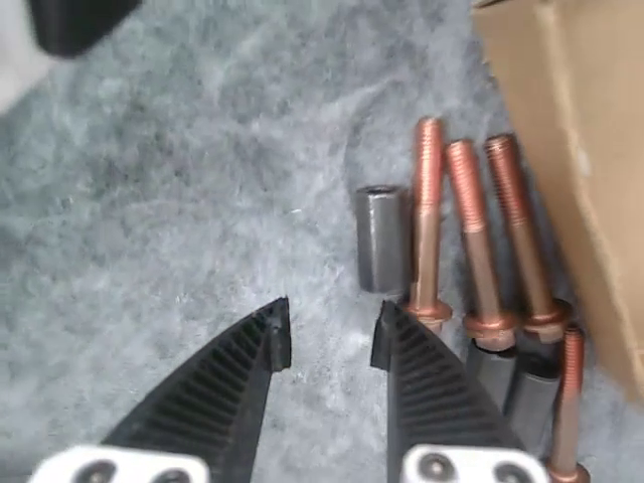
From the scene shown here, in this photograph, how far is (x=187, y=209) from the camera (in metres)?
0.16

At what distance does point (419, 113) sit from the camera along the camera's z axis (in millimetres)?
157

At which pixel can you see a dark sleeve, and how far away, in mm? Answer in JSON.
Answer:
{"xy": [382, 240], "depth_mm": 155}

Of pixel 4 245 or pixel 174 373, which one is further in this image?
pixel 4 245

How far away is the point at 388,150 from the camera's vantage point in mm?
159

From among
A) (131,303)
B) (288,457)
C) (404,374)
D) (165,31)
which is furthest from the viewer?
(288,457)

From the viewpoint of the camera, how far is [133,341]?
0.17 meters

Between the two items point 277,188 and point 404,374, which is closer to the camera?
point 404,374

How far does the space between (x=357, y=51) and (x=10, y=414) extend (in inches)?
7.60

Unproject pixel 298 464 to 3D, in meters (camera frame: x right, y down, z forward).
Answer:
(-0.014, 0.094, 0.192)

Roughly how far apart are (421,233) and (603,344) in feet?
0.26

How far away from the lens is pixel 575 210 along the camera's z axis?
0.13 m

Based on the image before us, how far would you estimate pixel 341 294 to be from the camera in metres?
0.17

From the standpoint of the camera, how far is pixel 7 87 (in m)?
0.15

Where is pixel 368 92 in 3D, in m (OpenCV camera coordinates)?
(0.012, -0.051, 0.154)

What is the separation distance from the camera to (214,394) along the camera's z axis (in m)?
0.09

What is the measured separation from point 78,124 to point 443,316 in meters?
0.14

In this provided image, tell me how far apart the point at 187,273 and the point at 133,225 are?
25 millimetres
